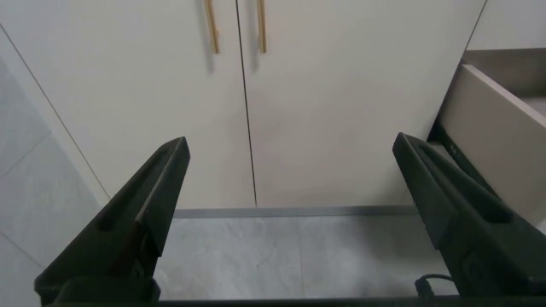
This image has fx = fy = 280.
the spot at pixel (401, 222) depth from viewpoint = 84.2 centimeters.
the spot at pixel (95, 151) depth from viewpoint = 62.3 centimeters.
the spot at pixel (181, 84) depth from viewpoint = 52.1 centimeters.
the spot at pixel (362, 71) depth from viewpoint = 50.9 centimeters.
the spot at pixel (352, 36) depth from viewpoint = 46.8 centimeters.
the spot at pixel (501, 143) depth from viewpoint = 48.4 centimeters.
